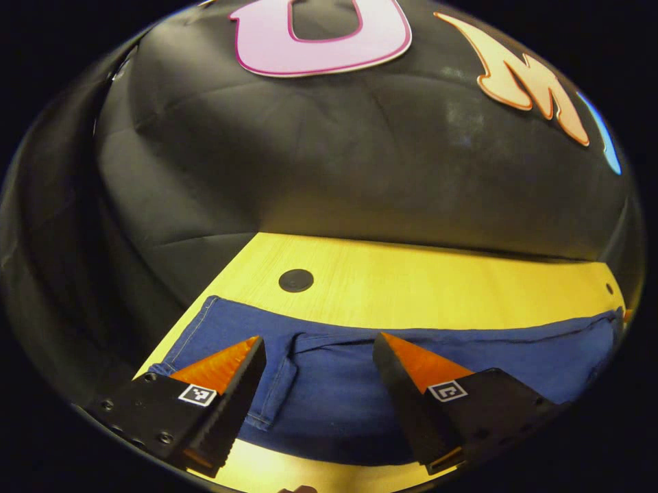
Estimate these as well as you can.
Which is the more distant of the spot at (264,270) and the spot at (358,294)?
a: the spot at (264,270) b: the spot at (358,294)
a

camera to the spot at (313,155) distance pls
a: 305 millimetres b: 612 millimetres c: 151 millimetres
a

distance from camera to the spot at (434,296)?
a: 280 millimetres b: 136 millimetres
a

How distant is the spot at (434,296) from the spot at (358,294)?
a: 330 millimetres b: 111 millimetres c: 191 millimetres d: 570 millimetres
b

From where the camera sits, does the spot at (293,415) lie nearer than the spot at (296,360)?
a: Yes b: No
a

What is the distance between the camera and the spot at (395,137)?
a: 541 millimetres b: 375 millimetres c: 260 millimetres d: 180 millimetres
c

